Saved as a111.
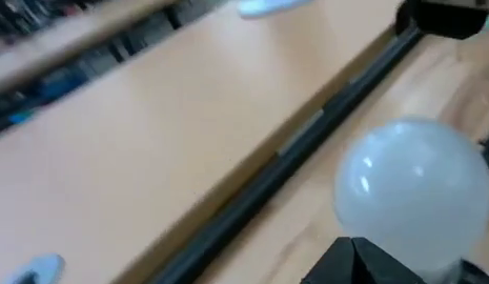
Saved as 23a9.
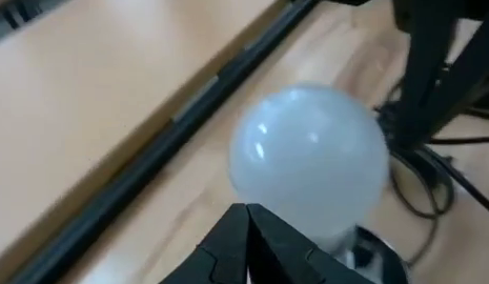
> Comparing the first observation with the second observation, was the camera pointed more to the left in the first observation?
Yes.
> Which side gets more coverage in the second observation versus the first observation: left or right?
Right.
